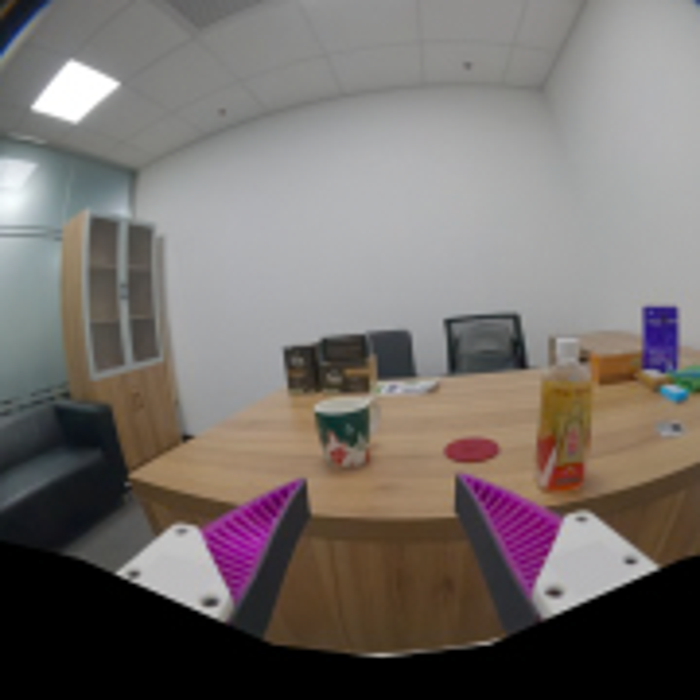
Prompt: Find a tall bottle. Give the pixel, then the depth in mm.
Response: (565, 425), 313 mm

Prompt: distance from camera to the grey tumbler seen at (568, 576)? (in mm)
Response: I can't tell, because I don't see any grey tumbler.

